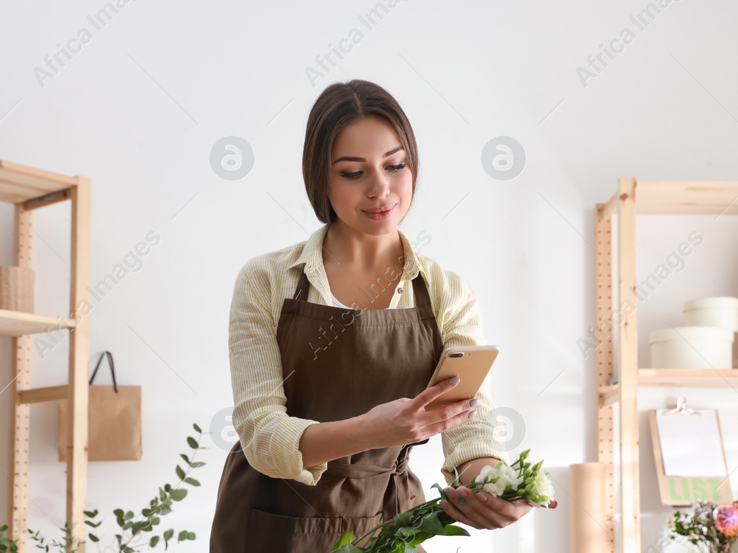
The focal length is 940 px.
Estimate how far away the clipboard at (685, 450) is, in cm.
295.9
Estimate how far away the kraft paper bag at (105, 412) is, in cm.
285.7
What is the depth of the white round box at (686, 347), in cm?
280.9
